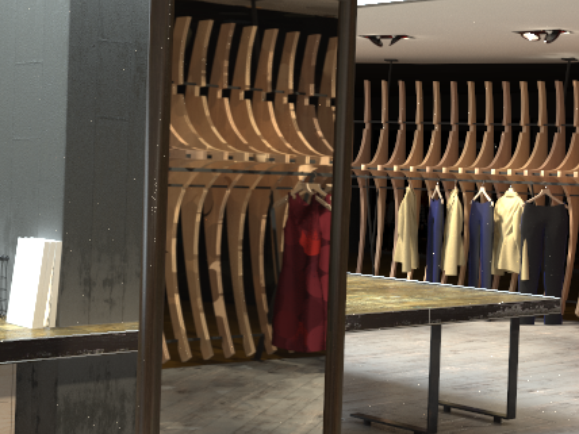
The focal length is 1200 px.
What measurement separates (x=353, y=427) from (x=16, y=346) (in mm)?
2666

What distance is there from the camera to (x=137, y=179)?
5.33m

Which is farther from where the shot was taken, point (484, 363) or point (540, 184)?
point (540, 184)

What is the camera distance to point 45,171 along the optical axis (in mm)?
5201

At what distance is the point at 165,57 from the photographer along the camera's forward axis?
231 cm

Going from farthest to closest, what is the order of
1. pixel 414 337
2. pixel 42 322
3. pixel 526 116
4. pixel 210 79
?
pixel 526 116 → pixel 414 337 → pixel 42 322 → pixel 210 79

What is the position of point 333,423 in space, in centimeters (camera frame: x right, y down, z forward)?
(11, 51, 297)

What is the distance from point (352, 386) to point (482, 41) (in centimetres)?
461

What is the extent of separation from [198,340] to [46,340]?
7.81ft

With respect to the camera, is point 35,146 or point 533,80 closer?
point 35,146

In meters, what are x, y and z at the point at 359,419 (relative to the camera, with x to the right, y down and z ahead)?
(0.41, 1.19, 7.03)

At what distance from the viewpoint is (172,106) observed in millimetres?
2368

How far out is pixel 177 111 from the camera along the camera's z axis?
238 centimetres

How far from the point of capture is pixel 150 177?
7.59ft

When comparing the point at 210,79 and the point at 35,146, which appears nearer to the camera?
the point at 210,79

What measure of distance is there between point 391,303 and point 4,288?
2.11 m

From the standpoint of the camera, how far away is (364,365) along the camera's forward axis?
9.04 m

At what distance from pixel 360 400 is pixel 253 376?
504 cm

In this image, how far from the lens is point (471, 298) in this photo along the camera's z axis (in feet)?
22.7

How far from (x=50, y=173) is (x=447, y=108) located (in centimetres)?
1612

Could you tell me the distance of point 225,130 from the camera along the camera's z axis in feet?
8.29

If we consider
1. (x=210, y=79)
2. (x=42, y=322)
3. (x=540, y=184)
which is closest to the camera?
(x=210, y=79)

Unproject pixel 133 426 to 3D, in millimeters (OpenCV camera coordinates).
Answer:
(-693, 933, 5392)
